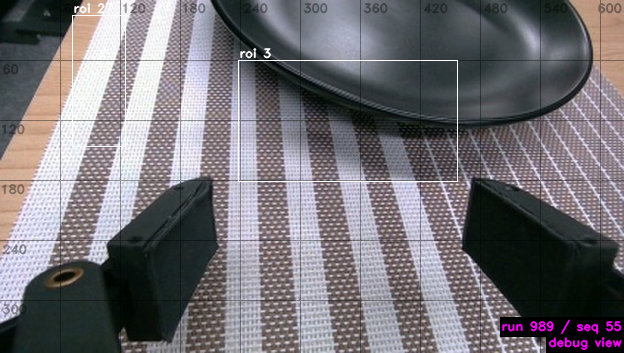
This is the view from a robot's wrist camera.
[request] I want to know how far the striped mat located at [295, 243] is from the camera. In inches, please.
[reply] Around 4.6 in.
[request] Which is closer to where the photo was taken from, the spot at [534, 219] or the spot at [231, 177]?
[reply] The spot at [534, 219].
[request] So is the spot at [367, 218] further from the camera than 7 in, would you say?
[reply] No.
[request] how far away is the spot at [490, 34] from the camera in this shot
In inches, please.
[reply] Around 7.8 in.
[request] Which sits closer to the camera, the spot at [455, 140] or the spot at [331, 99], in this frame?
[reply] The spot at [331, 99].
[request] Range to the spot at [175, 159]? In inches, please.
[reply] Around 5.1 in.
